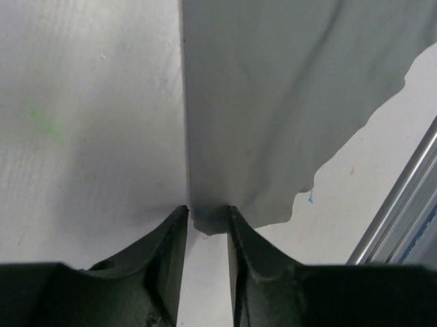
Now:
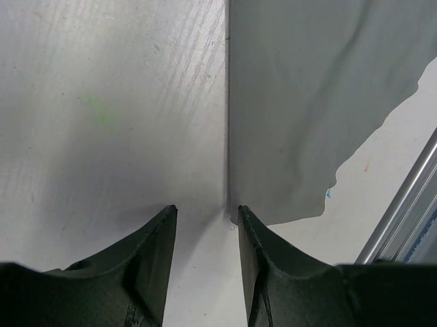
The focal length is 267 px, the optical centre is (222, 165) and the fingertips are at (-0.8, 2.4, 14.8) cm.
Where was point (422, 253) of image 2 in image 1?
[418, 256]
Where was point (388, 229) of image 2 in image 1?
[380, 232]
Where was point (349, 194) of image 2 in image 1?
[333, 198]
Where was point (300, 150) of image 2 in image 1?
[271, 153]
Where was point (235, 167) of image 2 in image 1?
[199, 171]
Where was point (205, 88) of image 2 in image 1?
[162, 92]
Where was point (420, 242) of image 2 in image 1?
[414, 245]
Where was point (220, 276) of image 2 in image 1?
[193, 283]
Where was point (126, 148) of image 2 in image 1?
[80, 159]
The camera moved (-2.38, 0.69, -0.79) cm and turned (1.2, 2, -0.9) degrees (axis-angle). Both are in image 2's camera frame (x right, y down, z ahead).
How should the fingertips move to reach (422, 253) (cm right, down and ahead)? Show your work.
Match in image 1: (418, 256)
Lens distortion: small
With the camera's turn undone = (418, 256) rotated by (-1.2, -2, 0.9) degrees = (404, 263)
Parallax in x = 404 − 422 = -18 px
Pixels from centre = 404 − 222 = 182 px
Depth = (focal length × move right − pixels from centre × move ahead) ÷ parallax = (267 × (-2.38) − 182 × (-0.79)) ÷ (-18) = (-635.46 − (-143.78)) ÷ (-18) = -491.68 ÷ (-18) = 27.3 cm
Right of the camera ≈ 20.7 cm
Down from the camera ≈ 9.2 cm
Offset = (right, down, depth) − fingertips = (20.7, 9.2, 27.3) − (-0.8, 2.4, 14.8) = (21.5, 6.8, 12.5) cm
Between the fingers? no
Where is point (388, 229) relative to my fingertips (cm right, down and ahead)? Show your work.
Match in image 1: (380, 232)
Lens distortion: small
With the camera's turn undone = (380, 232) rotated by (-1.2, -2, 0.9) degrees = (367, 239)
Parallax in x = 367 − 388 = -21 px
Pixels from centre = 367 − 222 = 145 px
Depth = (focal length × move right − pixels from centre × move ahead) ÷ parallax = (267 × (-2.38) − 145 × (-0.79)) ÷ (-21) = (-635.46 − (-114.55)) ÷ (-21) = -520.91 ÷ (-21) = 24.8 cm
Right of the camera ≈ 15.6 cm
Down from the camera ≈ 6.1 cm
Offset = (right, down, depth) − fingertips = (15.6, 6.1, 24.8) − (-0.8, 2.4, 14.8) = (16.4, 3.7, 10.0) cm
Between the fingers? no
